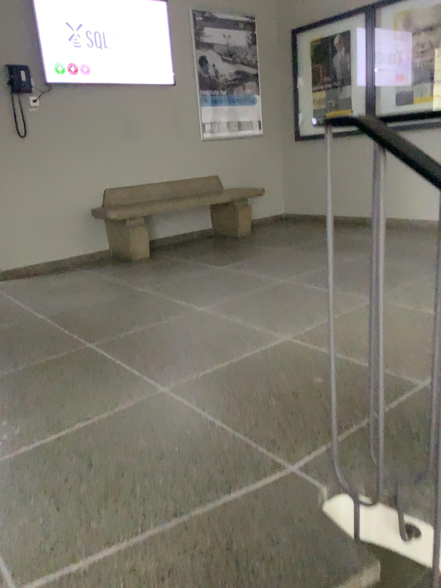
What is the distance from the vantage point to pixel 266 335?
7.82 ft

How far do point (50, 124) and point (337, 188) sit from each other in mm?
2799

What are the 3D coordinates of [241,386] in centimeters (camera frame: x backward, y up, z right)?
(-190, -38, 8)

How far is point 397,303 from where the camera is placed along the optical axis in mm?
2682

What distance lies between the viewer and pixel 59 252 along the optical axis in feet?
13.9

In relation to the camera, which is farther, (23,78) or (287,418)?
(23,78)

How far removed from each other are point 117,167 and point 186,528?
379 cm

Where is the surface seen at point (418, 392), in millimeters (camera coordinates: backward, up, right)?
(-1735, -374, 706)

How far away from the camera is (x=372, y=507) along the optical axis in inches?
50.7

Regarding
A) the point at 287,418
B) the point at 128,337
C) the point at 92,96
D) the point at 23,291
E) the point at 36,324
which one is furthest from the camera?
the point at 92,96

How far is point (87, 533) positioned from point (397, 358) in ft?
4.67

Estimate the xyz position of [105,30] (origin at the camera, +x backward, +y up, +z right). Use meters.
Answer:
(-4.13, 2.18, -0.96)

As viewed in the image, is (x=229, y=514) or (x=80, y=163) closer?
(x=229, y=514)

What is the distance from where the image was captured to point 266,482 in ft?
4.37

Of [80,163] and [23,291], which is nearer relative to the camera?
[23,291]

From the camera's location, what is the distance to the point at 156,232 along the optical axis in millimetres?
4855

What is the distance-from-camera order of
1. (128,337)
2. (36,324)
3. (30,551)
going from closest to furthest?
(30,551)
(128,337)
(36,324)

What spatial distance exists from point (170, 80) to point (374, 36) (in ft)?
6.35

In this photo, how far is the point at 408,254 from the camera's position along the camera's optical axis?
3.64 metres

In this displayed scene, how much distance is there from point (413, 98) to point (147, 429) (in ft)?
13.0

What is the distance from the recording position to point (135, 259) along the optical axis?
4.20 metres

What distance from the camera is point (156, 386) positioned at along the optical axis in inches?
77.0

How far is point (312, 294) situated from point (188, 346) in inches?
39.3
